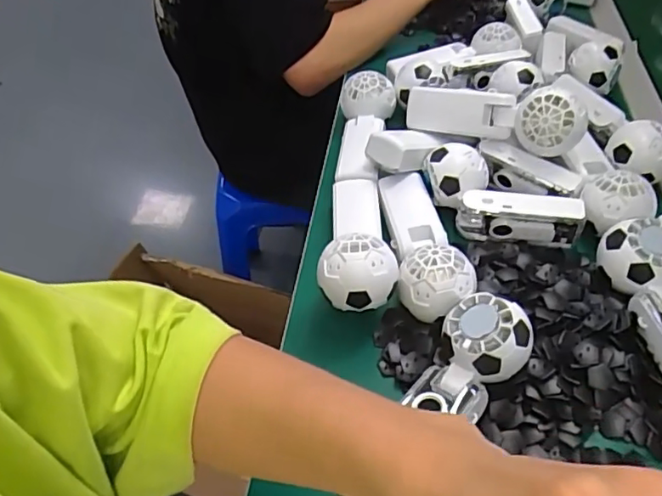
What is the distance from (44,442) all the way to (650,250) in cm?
42.3

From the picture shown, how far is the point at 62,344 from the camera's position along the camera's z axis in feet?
0.915

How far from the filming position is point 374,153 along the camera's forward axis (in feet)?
1.819

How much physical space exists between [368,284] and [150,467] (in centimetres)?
19.2

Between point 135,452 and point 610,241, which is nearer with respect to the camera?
point 135,452

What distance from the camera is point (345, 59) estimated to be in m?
0.760

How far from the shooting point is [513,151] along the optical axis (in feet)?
1.779

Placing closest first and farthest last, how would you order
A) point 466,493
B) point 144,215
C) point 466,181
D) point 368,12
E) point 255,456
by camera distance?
point 466,493 → point 255,456 → point 466,181 → point 368,12 → point 144,215

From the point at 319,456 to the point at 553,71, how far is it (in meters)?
0.551

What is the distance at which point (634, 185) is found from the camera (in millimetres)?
479

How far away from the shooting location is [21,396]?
0.273 metres

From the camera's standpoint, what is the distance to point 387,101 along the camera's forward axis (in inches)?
25.59

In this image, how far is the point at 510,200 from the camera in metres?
0.502

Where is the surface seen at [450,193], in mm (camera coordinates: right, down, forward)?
(112, -51, 528)

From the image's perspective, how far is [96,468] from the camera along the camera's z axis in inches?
12.45

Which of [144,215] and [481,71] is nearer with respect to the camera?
[481,71]

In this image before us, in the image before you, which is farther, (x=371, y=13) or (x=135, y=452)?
(x=371, y=13)

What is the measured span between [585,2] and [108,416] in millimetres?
845

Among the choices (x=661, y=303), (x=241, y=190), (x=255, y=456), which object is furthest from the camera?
(x=241, y=190)

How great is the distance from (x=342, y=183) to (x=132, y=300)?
0.267 m

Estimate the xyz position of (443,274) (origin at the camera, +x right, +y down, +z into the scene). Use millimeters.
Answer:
(88, 21, 446)

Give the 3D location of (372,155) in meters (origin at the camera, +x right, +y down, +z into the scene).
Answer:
(0.041, -0.091, 0.557)

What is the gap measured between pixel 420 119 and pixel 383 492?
0.461 meters
